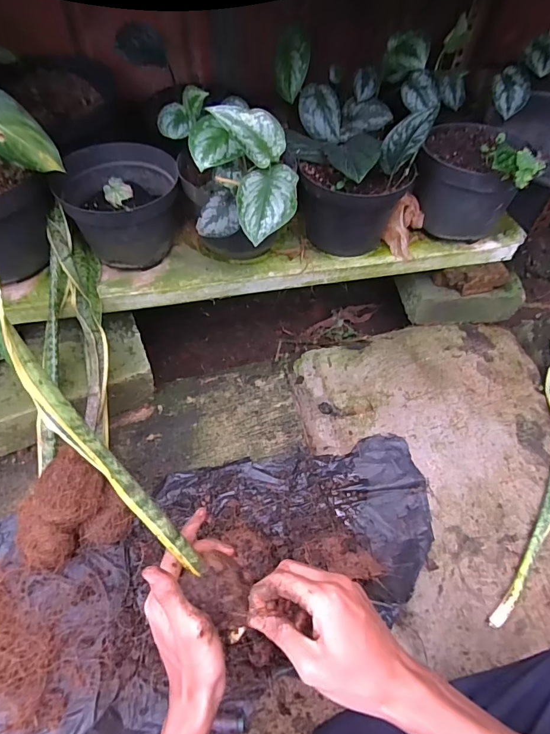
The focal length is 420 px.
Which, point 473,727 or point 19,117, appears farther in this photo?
point 19,117

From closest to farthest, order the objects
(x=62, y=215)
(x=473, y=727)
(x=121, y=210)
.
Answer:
(x=473, y=727), (x=121, y=210), (x=62, y=215)

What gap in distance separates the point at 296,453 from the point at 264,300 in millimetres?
416

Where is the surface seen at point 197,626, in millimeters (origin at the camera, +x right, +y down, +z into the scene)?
(-57, 191, 312)

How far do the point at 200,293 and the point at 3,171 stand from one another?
0.317m

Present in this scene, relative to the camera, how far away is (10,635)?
492 mm

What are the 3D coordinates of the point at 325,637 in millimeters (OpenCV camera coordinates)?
(36, 194, 305)

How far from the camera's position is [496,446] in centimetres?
69.3

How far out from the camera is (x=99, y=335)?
58.3 centimetres

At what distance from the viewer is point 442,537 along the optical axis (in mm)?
602

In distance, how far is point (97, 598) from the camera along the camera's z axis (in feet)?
1.761

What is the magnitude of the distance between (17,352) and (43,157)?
0.282 meters

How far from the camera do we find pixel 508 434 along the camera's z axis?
2.322ft

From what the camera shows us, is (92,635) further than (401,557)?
No

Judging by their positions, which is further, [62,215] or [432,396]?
[432,396]

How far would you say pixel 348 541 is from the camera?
566 mm

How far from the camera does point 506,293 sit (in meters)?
0.807

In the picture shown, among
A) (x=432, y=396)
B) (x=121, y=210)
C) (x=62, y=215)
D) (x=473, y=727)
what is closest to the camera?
(x=473, y=727)

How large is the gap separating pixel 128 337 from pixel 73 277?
0.141m

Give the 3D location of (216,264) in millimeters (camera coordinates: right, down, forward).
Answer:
(-95, -165, 686)

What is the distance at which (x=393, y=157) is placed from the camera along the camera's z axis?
60.4 cm

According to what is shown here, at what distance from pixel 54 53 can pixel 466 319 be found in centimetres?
91.0

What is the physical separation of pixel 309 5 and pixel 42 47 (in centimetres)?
50.8
